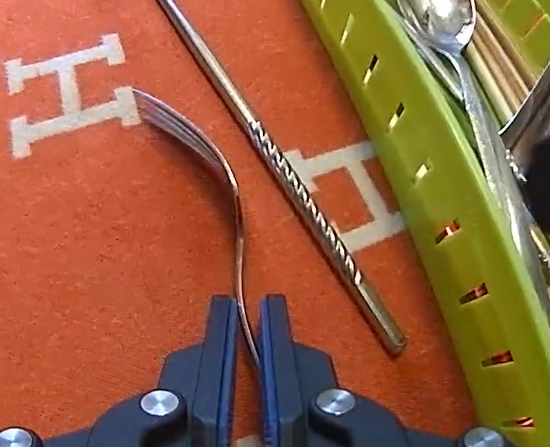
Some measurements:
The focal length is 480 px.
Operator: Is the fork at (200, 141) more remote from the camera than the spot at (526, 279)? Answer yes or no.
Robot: Yes
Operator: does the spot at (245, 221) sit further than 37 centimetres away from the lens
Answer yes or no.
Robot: No
